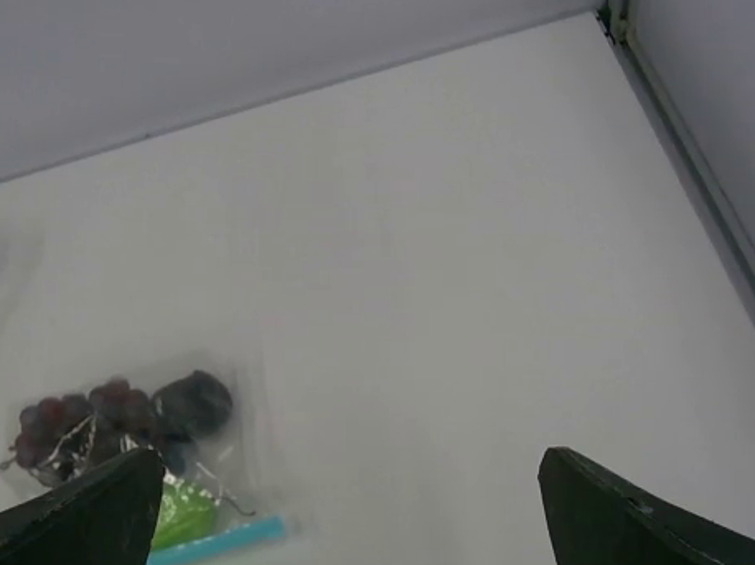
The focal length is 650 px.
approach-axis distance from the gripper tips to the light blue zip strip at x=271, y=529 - 14 cm
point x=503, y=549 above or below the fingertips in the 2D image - below
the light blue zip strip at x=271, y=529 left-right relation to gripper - left
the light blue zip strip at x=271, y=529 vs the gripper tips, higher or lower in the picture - lower
